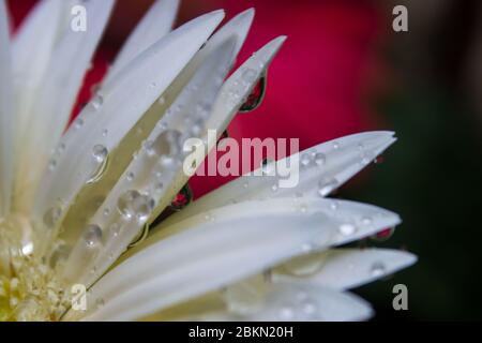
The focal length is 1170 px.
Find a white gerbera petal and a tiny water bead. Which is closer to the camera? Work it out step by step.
White gerbera petal: pixel (223, 252), depth: about 10.6 cm
Tiny water bead: pixel (254, 93), depth: about 12.7 cm
Comparison: 10.6 < 12.7
Closer to the camera: white gerbera petal
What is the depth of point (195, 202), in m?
0.128
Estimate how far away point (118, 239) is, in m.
0.122
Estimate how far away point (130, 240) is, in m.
0.121
